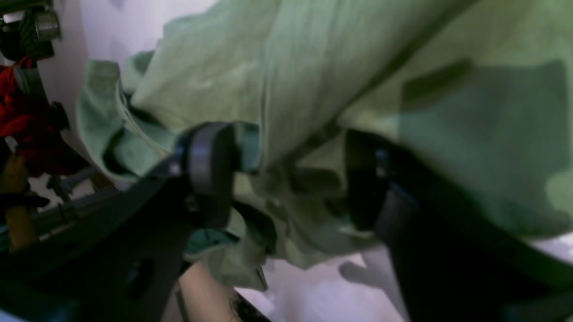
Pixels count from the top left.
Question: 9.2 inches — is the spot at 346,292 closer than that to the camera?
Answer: yes

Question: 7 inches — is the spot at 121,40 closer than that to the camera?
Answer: no

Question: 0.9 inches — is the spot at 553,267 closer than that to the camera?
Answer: no

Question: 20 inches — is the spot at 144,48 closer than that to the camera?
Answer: yes

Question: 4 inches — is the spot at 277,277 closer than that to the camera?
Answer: no

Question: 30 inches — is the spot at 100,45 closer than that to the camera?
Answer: yes

